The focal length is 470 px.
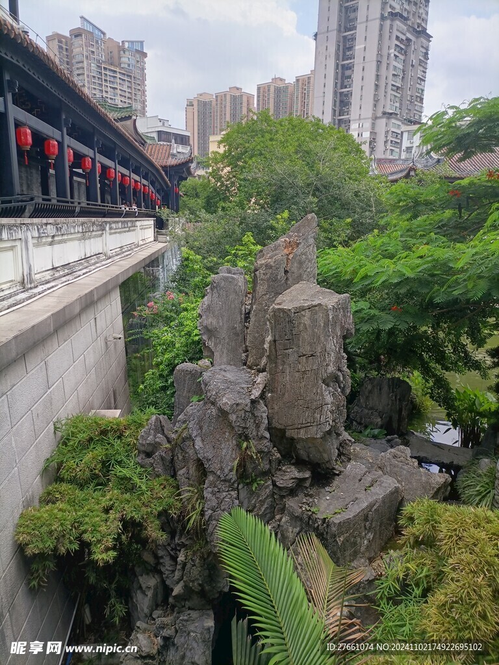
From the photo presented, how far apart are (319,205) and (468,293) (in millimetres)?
7974

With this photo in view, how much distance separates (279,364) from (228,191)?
51.4ft

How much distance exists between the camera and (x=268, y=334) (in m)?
4.72

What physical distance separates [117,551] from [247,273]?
5774 mm

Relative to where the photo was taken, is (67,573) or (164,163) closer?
(67,573)

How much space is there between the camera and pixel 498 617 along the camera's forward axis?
9.21 ft

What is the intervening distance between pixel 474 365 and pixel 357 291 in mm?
2531

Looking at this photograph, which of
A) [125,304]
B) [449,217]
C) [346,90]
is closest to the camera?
[449,217]

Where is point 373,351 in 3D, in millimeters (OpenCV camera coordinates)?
(2011, 310, 7578)

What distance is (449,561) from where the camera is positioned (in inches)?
126

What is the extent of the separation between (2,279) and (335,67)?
185ft

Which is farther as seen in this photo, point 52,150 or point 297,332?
point 52,150

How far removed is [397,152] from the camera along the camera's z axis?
49.6 metres

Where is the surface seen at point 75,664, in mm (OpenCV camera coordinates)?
(-1775, 3395, 4789)

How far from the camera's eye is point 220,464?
4.44m

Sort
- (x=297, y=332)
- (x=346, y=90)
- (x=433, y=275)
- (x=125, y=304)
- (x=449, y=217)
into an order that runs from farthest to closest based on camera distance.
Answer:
(x=346, y=90)
(x=125, y=304)
(x=449, y=217)
(x=433, y=275)
(x=297, y=332)

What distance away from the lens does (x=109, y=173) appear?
13188 millimetres

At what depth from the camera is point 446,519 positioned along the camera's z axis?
3426 mm

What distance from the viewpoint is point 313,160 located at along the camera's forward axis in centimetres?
1384

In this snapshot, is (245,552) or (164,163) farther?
(164,163)

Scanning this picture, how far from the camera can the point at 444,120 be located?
648 cm

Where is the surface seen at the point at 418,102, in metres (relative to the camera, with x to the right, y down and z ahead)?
(21.12, -28.74, 58.50)

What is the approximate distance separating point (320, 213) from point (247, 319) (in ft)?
24.5
